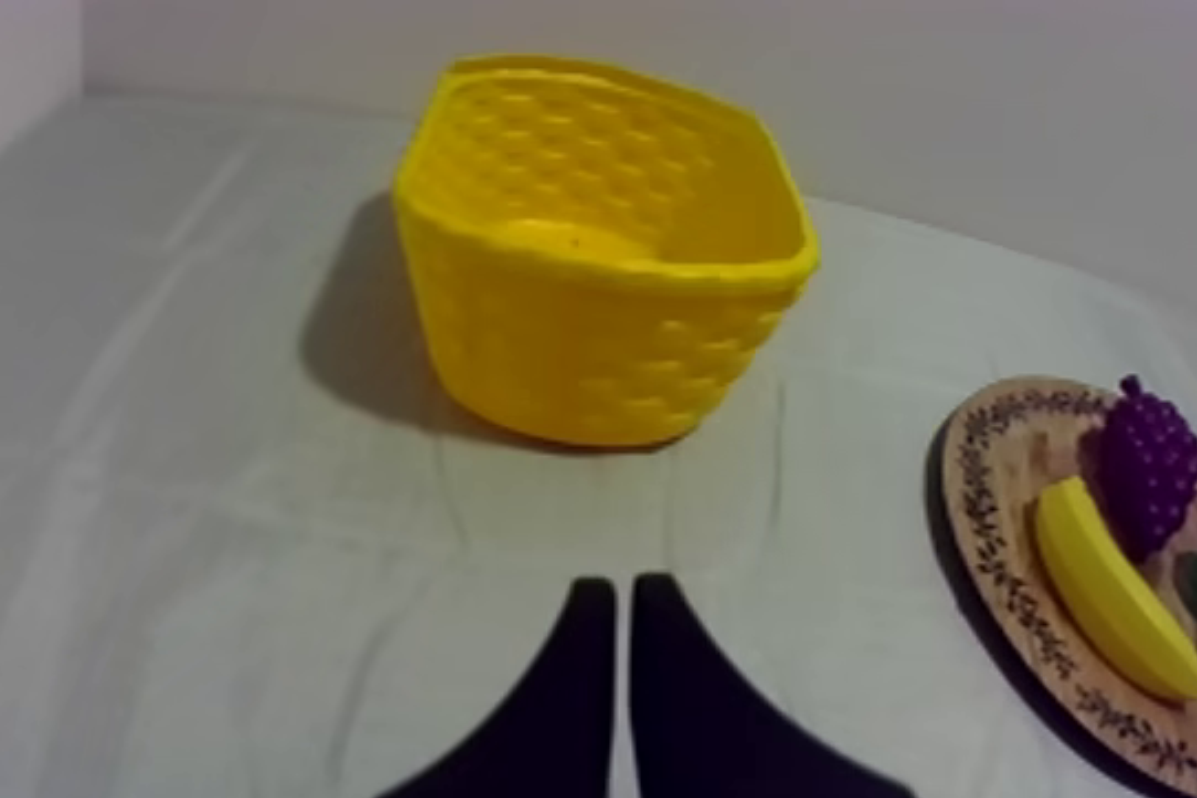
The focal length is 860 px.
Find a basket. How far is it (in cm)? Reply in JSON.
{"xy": [621, 315], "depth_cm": 33.9}
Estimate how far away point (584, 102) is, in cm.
50.4
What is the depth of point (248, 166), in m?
0.545
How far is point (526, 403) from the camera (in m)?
0.384
